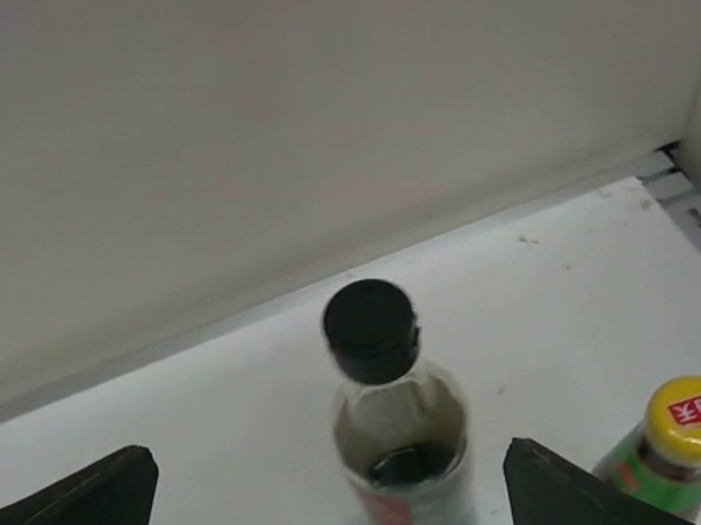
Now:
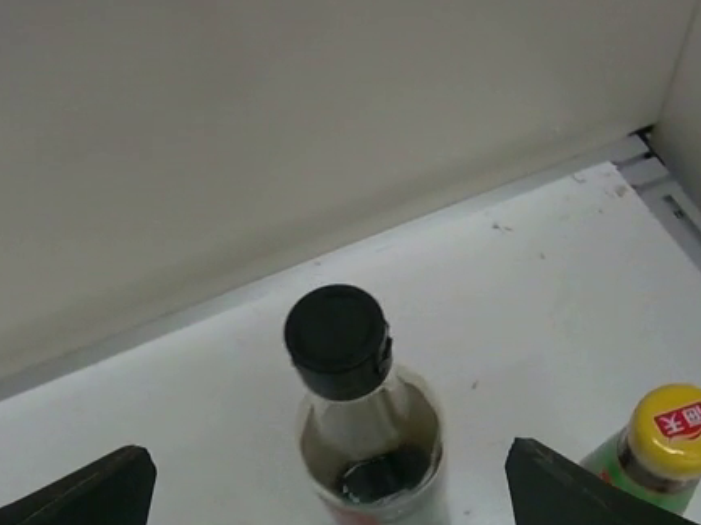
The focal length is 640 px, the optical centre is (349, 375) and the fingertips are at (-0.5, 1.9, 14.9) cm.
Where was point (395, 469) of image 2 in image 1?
[423, 459]
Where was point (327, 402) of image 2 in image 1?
[361, 389]
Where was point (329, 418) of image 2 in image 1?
[362, 407]
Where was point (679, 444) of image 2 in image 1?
[692, 432]
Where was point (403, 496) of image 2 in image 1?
[430, 483]
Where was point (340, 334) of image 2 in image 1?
[372, 321]
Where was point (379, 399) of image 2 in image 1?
[409, 391]
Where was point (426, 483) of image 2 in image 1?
[451, 471]
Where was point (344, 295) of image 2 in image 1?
[375, 289]
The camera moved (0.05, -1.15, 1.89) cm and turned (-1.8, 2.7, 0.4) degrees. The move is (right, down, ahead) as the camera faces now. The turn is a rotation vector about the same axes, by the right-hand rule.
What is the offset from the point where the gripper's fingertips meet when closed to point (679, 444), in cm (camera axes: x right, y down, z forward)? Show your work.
Match in image 1: (692, 432)
Lens distortion: small
Corrected for the turn = (692, 432) rotated by (1.8, -2.7, -0.4) degrees = (654, 408)
Shift in y = 408 - 444 = -36 px
Pixels from centre = 408 - 375 = 33 px
Depth = (focal length * move down - pixels from centre * move ahead) / shift = (640 * (-1.15) - 33 * 1.89) / (-36) = (-736 - 62.37) / (-36) = -798.37 / (-36) = 22.2 cm
Right of the camera: about 11.6 cm
Down from the camera: about 2.4 cm
Offset = (right, down, depth) - fingertips = (11.6, 2.4, 22.2) - (-0.5, 1.9, 14.9) = (12.1, 0.5, 7.3) cm
If I closed now, would that point be between the fingertips? no
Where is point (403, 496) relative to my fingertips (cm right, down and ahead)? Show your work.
Match in image 1: (430, 483)
Lens distortion: small
Corrected for the turn = (430, 483) rotated by (1.8, -2.7, -0.4) degrees = (400, 461)
Shift in y = 461 - 496 = -35 px
Pixels from centre = 461 - 375 = 86 px
Depth = (focal length * move down - pixels from centre * move ahead) / shift = (640 * (-1.15) - 86 * 1.89) / (-35) = (-736 - 162.54) / (-35) = -898.54 / (-35) = 25.7 cm
Right of the camera = (x - centre x) * depth / focal length = (403 - 349) * 25.7 / 640 = 2.2 cm
Down from the camera = (y - centre y) * depth / focal length = (496 - 375) * 25.7 / 640 = 4.9 cm
Offset = (right, down, depth) - fingertips = (2.2, 4.9, 25.7) - (-0.5, 1.9, 14.9) = (2.7, 3.0, 10.8) cm
If I closed now, would that point be between the fingertips? no
